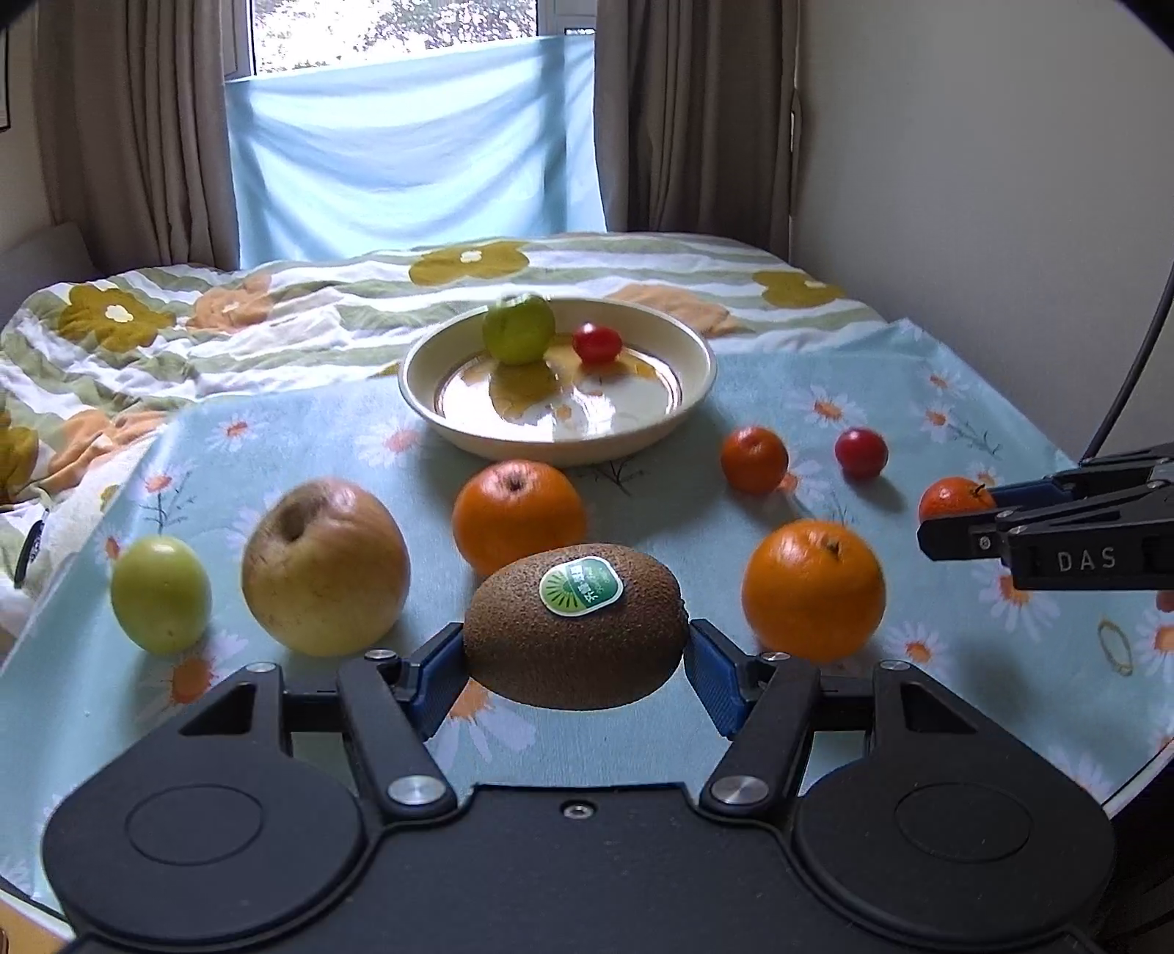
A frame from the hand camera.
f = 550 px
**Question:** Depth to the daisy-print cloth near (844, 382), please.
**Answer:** 38.4 centimeters

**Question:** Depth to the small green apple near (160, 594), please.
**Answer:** 18.6 centimeters

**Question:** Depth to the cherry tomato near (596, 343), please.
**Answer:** 36.8 centimeters

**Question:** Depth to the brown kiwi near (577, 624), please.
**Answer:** 12.8 centimeters

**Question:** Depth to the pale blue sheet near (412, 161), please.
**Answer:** 129.7 centimeters

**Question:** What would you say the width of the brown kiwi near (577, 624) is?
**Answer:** 5.8 centimeters

